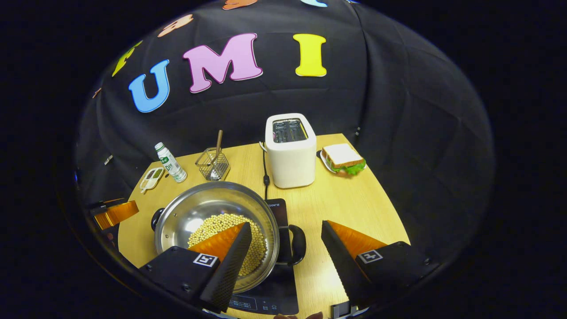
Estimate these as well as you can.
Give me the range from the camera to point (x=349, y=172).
15.2 inches.
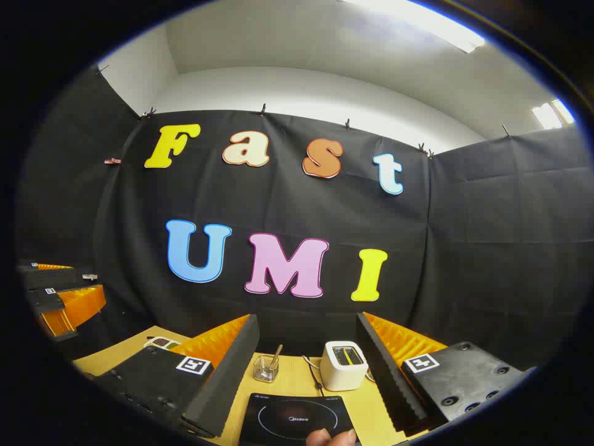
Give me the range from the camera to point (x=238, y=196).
38.6 inches.
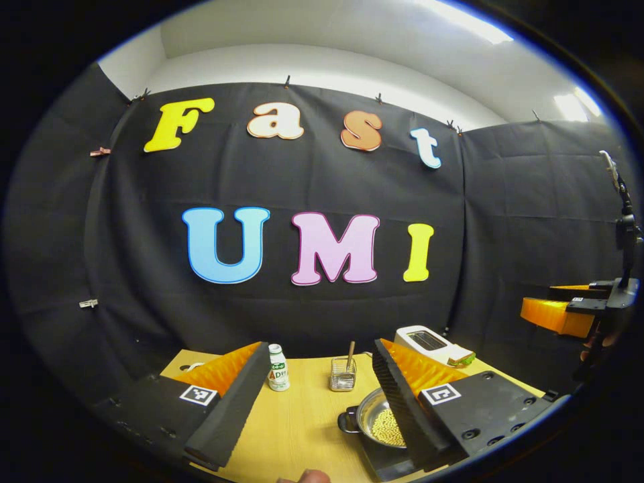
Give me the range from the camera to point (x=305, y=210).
31.6 inches.
